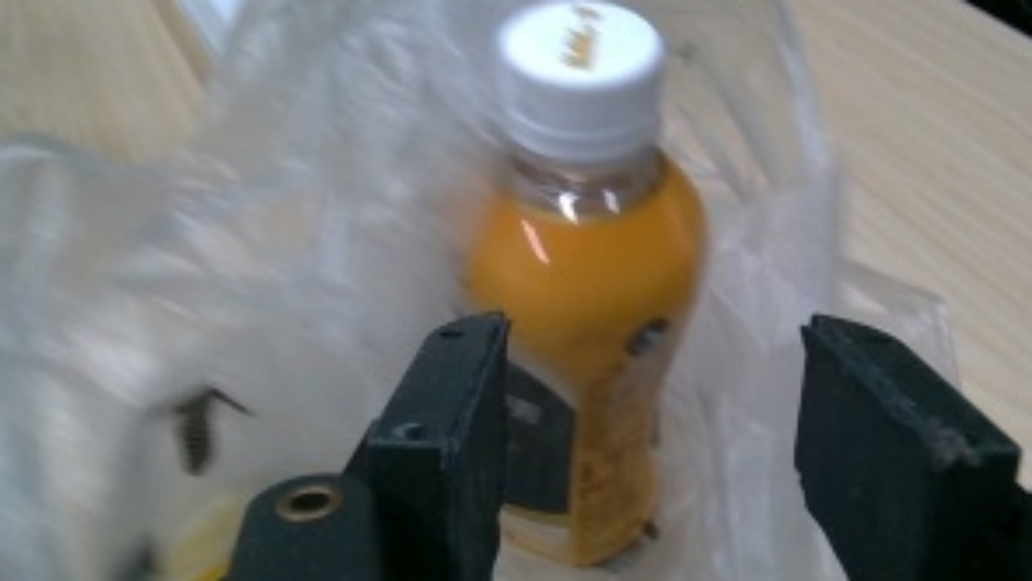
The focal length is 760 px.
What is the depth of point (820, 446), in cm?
9.3
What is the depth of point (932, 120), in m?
0.41
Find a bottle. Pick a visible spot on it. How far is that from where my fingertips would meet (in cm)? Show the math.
Where the fingertips would meet: pixel (640, 359), depth ≈ 11.2 cm
Bottle: pixel (589, 246), depth ≈ 14.6 cm
Forward = object depth - fingertip depth = 14.6 - 11.2 = 3.4 cm
Right of the fingertips ≈ -0.7 cm
Down from the fingertips ≈ -2.0 cm
Distance = √(forward² + right² + down²) = √(3.4² + (-0.7)² + (-2.0)²) = 4.0 cm
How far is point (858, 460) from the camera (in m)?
0.08
